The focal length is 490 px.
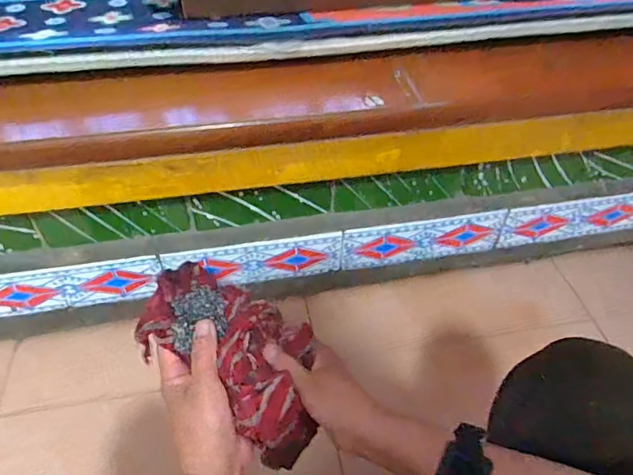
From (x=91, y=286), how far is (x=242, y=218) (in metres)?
0.178

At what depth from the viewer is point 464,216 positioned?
1.834 ft

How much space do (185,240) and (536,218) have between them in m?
0.403

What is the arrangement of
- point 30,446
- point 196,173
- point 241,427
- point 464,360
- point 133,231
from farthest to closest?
point 464,360, point 30,446, point 133,231, point 196,173, point 241,427

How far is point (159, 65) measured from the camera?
0.428 meters

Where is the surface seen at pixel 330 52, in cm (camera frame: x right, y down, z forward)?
(1.3, -16.7, 44.1)

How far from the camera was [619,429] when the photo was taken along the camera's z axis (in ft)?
1.565

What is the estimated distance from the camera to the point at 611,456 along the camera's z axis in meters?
0.481

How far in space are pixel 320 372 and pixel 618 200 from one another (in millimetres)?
434

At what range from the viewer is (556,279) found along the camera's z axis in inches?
41.29

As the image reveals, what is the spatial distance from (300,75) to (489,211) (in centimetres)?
28.2

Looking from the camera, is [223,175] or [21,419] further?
[21,419]

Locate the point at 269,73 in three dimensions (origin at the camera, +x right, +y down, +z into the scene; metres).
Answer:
(-0.043, -0.149, 0.443)

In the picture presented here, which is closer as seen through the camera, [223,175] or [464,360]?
[223,175]

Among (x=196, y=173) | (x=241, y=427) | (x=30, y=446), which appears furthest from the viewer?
(x=30, y=446)

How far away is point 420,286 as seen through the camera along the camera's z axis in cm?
108.6

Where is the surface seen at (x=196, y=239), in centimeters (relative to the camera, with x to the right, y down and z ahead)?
(-12.7, 0.2, 51.7)

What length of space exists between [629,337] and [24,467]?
1.202 metres

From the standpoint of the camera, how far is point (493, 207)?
0.578m

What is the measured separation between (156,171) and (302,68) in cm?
16.0

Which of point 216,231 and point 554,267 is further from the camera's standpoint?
point 554,267

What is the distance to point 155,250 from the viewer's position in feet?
1.677

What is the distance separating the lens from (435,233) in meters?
0.566
